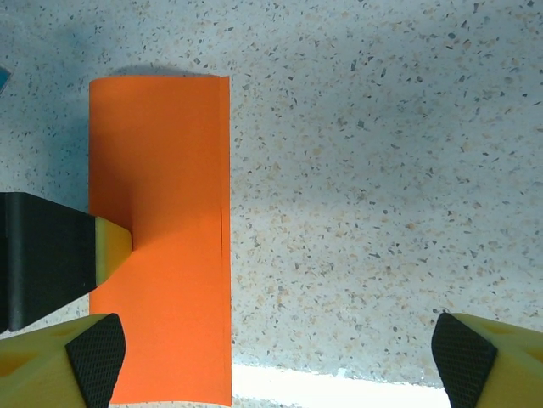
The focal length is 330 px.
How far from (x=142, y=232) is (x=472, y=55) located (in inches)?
8.18

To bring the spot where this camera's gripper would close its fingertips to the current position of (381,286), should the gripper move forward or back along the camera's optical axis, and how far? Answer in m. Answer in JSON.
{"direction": "forward", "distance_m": 0.075}

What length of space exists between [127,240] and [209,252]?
49 mm

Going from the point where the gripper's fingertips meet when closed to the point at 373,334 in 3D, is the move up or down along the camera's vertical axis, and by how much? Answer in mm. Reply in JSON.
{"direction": "down", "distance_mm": 30}

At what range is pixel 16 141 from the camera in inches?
10.44

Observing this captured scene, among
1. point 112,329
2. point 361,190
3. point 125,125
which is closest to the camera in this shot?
point 112,329

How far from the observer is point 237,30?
0.658 ft

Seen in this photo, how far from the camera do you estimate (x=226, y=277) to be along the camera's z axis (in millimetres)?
198

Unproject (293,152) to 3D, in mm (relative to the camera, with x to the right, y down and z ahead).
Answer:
(12, -31, 186)

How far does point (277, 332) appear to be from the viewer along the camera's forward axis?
0.611 ft

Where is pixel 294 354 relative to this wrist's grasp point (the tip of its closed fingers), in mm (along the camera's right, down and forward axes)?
(11, 47, 90)

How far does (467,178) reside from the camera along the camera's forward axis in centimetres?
15.7

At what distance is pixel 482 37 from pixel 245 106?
125 millimetres

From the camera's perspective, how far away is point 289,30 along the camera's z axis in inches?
7.45

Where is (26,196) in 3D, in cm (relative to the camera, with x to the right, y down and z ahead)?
(-10.5, -0.5, 14.1)

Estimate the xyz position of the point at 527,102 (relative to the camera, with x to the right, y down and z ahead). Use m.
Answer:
(0.116, -0.048, 0.150)

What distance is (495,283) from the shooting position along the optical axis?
0.152 meters

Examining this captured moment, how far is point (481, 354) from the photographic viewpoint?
7.3 centimetres

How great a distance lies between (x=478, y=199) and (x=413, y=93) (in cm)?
6.0

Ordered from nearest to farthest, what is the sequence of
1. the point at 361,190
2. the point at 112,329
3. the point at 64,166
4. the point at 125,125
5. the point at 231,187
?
the point at 112,329 < the point at 361,190 < the point at 231,187 < the point at 125,125 < the point at 64,166

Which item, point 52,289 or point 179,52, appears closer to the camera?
point 52,289

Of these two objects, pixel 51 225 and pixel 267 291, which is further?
pixel 267 291

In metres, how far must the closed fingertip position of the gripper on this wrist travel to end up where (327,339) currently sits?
0.095

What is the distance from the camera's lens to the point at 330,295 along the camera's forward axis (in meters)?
0.177

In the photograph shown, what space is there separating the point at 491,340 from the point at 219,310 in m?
0.154

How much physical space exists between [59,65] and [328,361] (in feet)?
0.923

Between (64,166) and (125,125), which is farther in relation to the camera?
(64,166)
